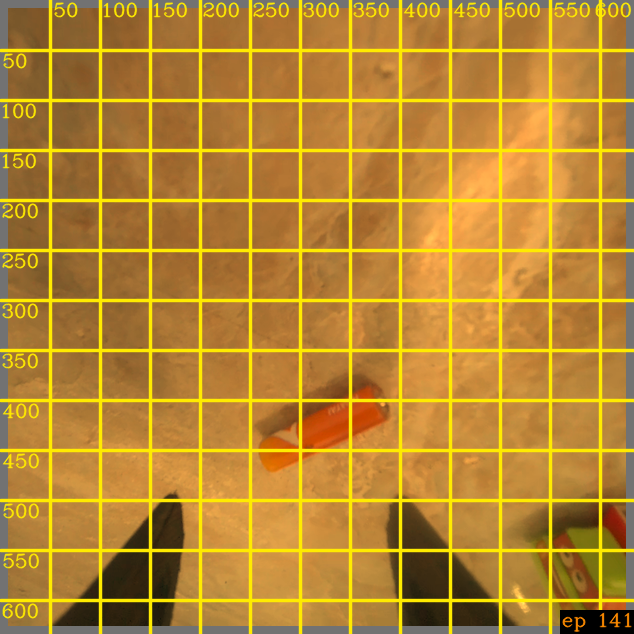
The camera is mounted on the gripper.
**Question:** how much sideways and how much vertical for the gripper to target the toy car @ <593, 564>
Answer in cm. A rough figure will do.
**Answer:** right by 11 cm, down by 3 cm

